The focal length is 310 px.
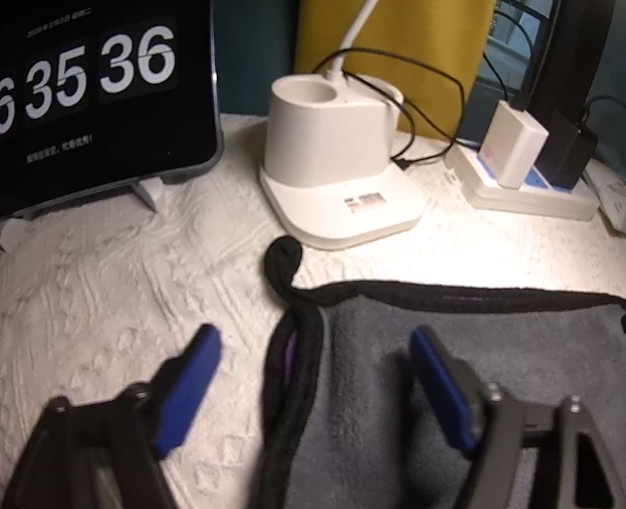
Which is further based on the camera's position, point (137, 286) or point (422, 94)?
point (422, 94)

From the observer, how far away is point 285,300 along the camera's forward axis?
0.143 m

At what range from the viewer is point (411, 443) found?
0.100 metres

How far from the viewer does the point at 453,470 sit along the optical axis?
9.0 centimetres

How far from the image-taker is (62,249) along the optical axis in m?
0.152

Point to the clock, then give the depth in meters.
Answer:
[81, 94], 0.144 meters

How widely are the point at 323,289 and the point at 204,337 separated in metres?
0.064

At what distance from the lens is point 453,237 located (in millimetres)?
191

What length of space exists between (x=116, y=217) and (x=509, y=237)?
0.286 m

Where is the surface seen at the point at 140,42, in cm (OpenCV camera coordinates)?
(-11.9, -14.5, 14.7)

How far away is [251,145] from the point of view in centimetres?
23.8

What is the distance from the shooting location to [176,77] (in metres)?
0.166

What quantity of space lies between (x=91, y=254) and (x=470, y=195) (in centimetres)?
27.5

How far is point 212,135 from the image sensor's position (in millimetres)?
190

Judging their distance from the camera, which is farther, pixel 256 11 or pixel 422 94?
pixel 422 94

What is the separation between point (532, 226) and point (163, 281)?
0.911 feet

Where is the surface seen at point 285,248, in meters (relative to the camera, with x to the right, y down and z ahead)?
(-0.014, -0.003, 0.160)

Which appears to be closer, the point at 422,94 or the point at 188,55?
the point at 188,55
